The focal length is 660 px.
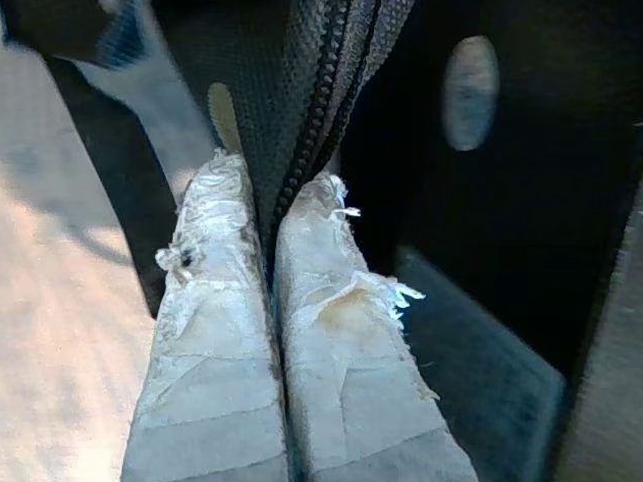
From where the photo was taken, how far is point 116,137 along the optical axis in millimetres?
296

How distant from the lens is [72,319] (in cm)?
34.8

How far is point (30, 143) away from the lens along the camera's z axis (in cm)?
30.1

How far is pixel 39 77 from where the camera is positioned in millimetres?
287

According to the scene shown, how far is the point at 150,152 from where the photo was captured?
30.2 cm

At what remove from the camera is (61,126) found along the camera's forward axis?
298 millimetres

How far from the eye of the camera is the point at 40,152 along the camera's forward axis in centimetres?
30.3

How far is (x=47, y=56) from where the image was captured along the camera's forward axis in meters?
0.281
